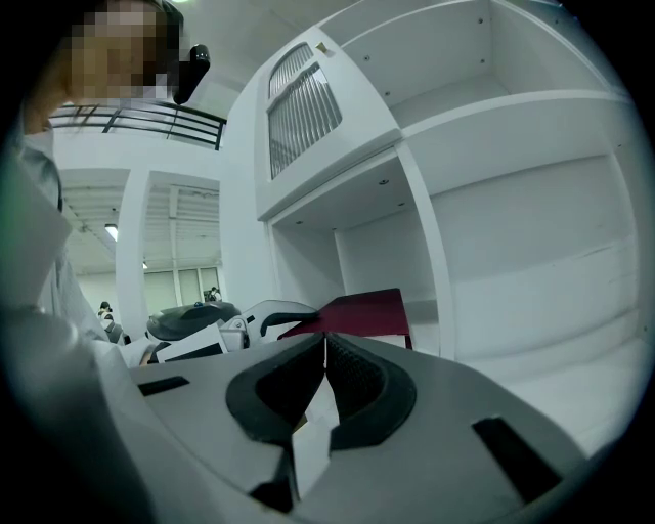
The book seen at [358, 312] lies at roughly 8.8 inches from the camera.
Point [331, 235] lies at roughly 18.0 inches from the camera.
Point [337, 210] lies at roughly 11.5 inches from the camera.
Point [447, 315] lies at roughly 5.1 inches from the camera.
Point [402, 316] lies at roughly 6.5 inches from the camera.
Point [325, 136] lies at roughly 7.4 inches from the camera.
